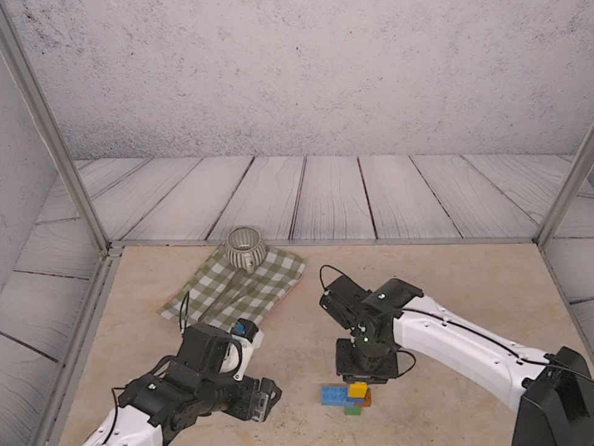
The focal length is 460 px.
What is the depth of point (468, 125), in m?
1.027
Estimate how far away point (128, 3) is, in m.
0.837
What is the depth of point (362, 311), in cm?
62.6
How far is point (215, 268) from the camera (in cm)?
116.8
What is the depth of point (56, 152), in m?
1.029
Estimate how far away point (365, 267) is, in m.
1.185
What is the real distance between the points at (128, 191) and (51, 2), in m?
0.428
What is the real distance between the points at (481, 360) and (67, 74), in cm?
92.8
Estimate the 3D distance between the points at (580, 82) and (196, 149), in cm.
82.7
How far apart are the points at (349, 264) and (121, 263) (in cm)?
59.4
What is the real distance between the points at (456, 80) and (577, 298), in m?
0.603
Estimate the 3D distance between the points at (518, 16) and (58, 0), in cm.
83.4
